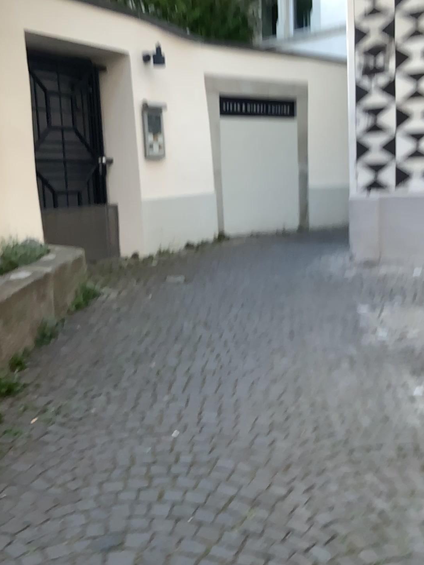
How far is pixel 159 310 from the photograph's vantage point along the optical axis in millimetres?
4755

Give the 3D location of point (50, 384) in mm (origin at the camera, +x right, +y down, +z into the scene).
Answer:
(-850, 539, 3365)

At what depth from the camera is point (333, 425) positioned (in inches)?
113

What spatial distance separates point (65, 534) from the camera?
2086 millimetres

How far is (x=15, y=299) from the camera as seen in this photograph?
11.8 ft

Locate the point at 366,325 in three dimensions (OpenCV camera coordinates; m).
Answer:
(1.06, 0.30, 4.34)

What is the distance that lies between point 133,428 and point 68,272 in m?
2.13

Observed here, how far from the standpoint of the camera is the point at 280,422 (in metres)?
2.90

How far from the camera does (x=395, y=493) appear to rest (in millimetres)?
2333

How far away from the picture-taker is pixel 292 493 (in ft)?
7.64

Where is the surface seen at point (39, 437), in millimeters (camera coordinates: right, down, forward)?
(-748, 672, 2769)

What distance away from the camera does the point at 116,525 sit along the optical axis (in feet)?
6.98

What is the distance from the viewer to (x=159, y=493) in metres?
2.32

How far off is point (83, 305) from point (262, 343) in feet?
5.31
